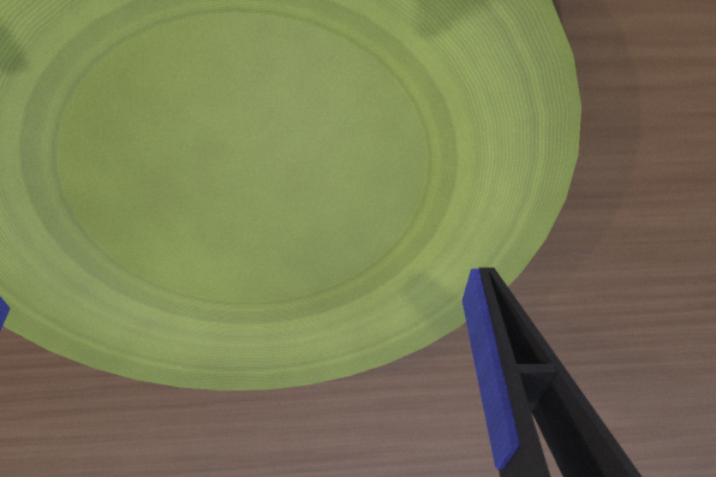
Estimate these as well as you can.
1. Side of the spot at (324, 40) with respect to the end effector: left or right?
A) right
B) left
A)
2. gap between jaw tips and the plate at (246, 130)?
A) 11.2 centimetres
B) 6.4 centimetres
B)
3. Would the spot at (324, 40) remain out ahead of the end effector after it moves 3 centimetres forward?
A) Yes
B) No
A)
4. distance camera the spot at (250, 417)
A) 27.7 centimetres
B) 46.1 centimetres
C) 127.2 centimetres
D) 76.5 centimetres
A)
